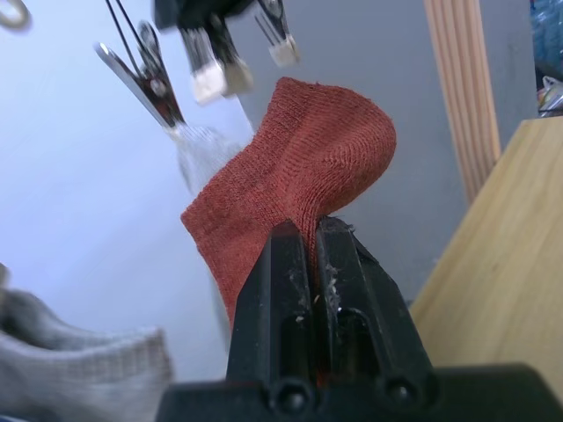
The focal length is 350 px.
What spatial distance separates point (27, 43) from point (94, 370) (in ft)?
2.570

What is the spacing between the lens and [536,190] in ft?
1.033

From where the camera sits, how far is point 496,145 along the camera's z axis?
0.395m

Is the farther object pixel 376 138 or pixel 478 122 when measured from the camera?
pixel 478 122

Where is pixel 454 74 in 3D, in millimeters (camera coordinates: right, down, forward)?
(184, -146, 374)

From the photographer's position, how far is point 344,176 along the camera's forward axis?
0.342 ft

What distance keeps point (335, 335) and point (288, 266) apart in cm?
1.8

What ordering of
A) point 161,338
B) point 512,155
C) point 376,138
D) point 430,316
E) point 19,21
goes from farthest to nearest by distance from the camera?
point 19,21, point 512,155, point 430,316, point 161,338, point 376,138

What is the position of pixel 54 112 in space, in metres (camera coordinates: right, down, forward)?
(-0.476, -0.200, 0.712)

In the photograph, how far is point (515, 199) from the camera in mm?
316

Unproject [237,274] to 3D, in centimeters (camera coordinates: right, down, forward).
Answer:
(-1.8, 2.5, 13.2)

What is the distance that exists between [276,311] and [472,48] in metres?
0.379

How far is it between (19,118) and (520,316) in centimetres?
84.9

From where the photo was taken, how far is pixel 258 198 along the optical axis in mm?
124

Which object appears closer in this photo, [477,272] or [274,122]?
[274,122]

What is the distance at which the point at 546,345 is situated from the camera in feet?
0.659

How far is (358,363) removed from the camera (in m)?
0.064

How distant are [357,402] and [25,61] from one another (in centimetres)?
87.6

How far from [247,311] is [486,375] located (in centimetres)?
4.1

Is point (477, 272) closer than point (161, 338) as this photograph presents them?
No

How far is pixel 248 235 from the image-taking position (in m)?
0.128

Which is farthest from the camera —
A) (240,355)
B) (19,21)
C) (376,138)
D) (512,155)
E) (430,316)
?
(19,21)

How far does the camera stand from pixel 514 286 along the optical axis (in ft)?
0.788
